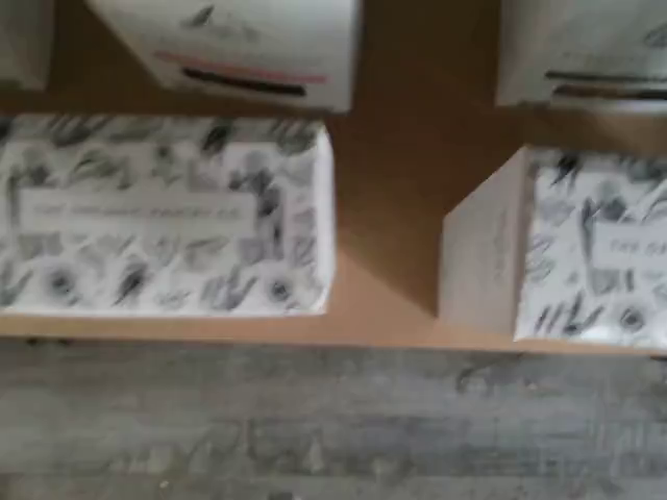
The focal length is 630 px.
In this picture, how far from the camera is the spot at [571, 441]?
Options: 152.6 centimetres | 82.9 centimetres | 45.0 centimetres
45.0 centimetres
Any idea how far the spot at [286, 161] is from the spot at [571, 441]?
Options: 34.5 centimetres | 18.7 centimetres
34.5 centimetres
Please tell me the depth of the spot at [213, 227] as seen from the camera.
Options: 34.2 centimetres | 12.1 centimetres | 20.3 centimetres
20.3 centimetres
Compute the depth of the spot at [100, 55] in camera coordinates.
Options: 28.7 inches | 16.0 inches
16.0 inches
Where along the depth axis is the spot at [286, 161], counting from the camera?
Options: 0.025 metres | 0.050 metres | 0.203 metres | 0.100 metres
0.203 metres
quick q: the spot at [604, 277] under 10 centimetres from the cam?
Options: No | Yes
No
